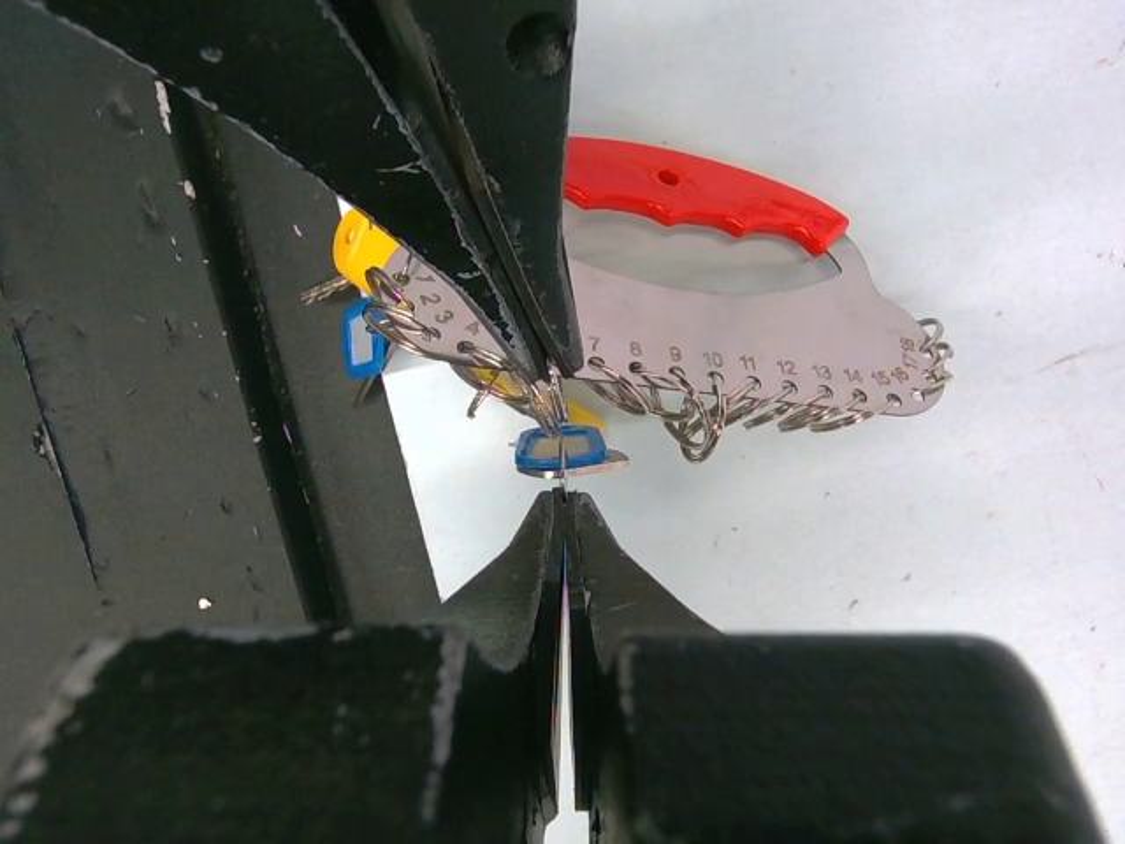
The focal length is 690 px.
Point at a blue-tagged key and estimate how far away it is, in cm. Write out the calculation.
Position in the image: (575, 452)
Opposite edges: (516, 456), (605, 445)
Span in pixels = sqrt((605 - 516)^2 + (456 - 445)^2) = 90 px
Physical span ≈ 2.2 cm
Depth = focal length * physical span / span in pixels = 690 * 2.2 / 90 = 16.9 cm
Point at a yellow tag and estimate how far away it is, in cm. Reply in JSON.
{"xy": [348, 241], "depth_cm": 20.6}
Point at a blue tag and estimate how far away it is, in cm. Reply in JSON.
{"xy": [364, 347], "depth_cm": 21.8}
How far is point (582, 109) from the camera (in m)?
0.212
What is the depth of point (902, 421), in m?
0.228
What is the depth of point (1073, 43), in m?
0.218
